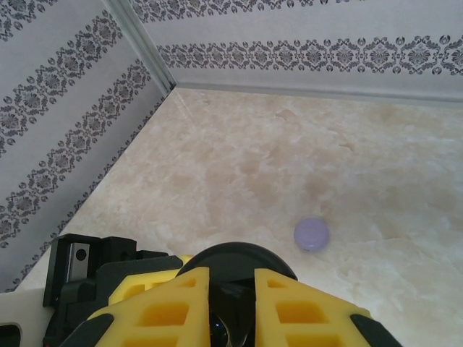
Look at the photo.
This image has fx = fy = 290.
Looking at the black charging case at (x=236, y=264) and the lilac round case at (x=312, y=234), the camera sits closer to the black charging case.
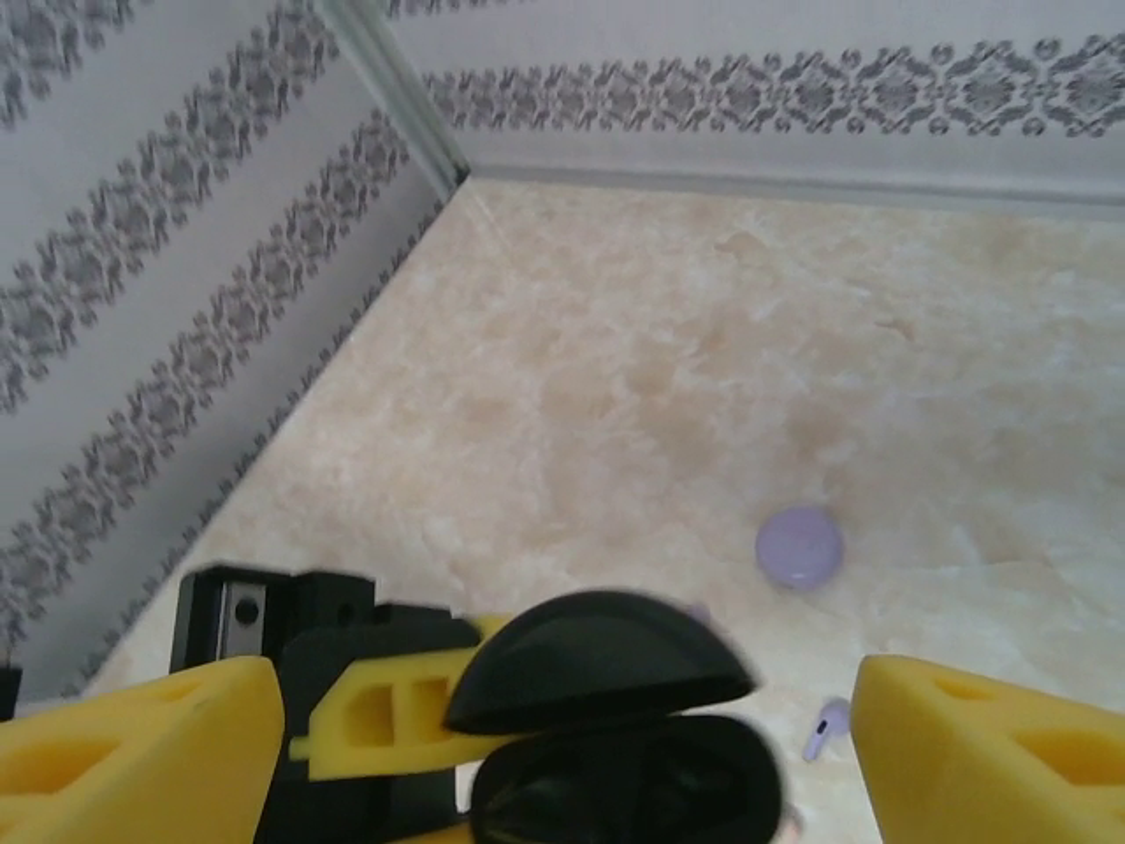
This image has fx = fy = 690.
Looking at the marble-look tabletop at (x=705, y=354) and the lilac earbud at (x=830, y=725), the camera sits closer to the lilac earbud.
